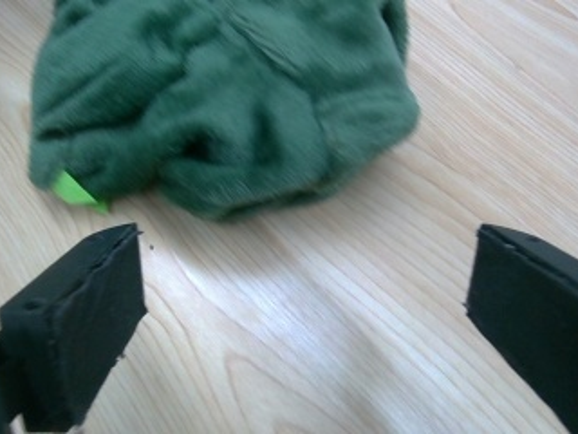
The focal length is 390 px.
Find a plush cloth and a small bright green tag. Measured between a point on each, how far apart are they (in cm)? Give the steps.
Plush cloth: at (228, 102), depth ~ 13.8 cm
Small bright green tag: at (65, 187), depth ~ 14.8 cm
Difference in the image plane ~ 6.9 cm
Depth difference = 14.8 - 13.8 = 1.0 cm
Straight-line distance = sqrt(difference in the image plane**2 + depth difference**2) = sqrt(6.9**2 + 1.0**2) = 7.0 cm
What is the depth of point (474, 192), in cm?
17.6
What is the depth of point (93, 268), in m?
0.074
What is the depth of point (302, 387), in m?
0.137
